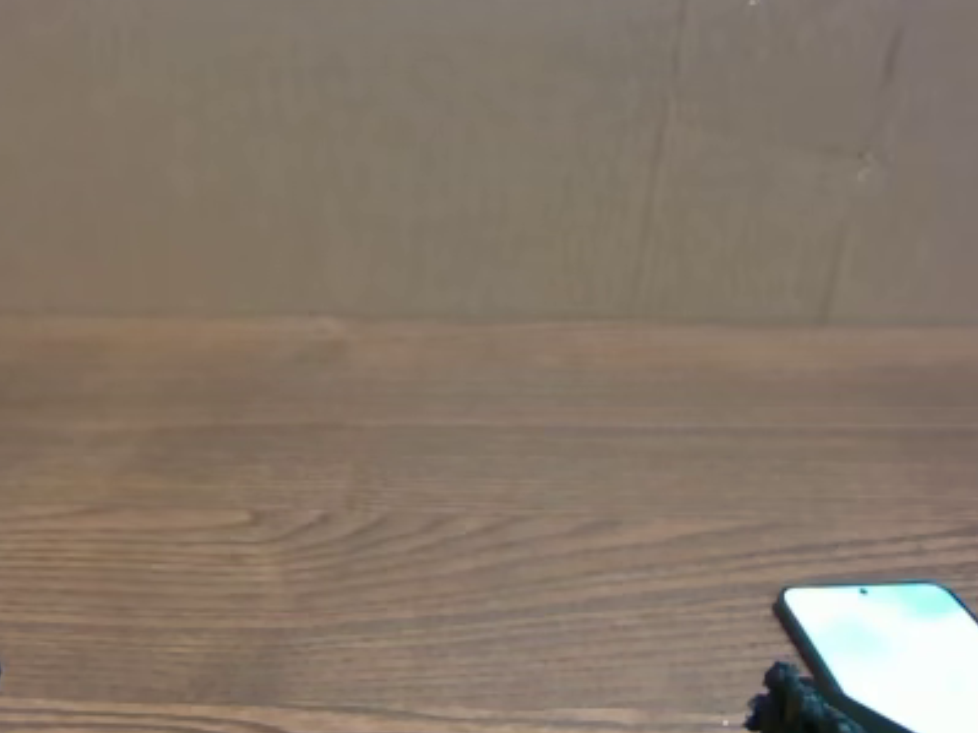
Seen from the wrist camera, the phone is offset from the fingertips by 7.9in to the right.
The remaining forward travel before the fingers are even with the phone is 6.8in.
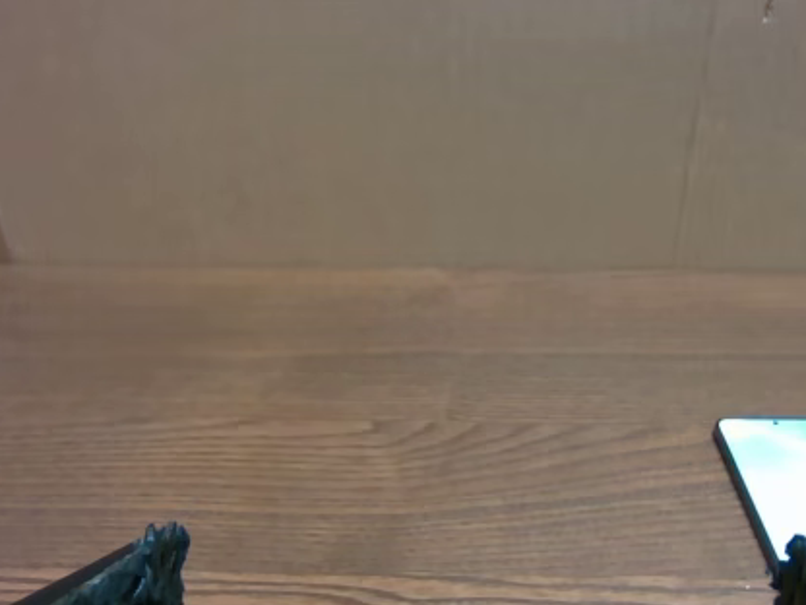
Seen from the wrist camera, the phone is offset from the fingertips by 6.8in to the right.
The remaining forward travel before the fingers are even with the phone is 8.2in.
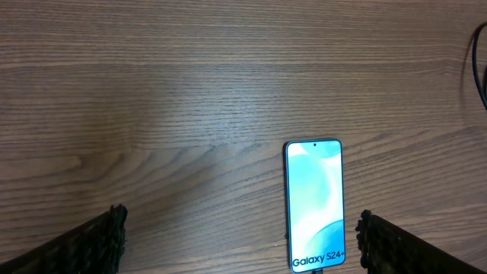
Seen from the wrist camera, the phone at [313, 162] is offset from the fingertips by 3.3in to the right.
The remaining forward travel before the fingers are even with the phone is 7.2in.
